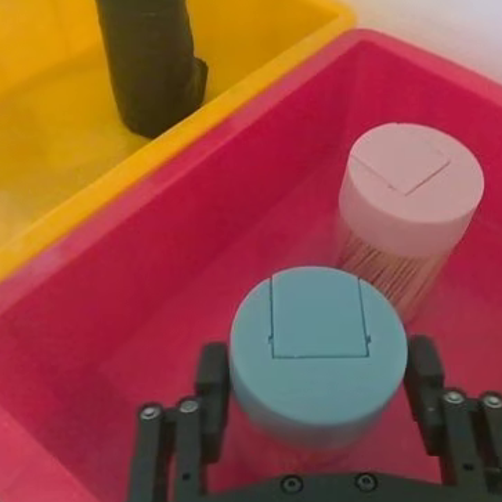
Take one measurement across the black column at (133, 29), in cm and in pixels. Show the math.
Actual size ≈ 4.3 cm
Endpoints: (101, 34), (190, 22)
Size in the image = √((190 - 101)² + (34 - 22)²) = 90 px
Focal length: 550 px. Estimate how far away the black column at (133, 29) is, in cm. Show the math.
Distance from the camera = focal length × actual size / size in the image = 550 × 4.3 / 90 = 26.3 cm
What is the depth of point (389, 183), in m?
0.185
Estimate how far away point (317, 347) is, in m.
0.155
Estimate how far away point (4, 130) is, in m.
0.306
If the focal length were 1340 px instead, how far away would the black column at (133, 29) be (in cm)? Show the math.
Distance from the camera = focal length × actual size / size in the image = 1340 × 4.3 / 90 = 64.0 cm
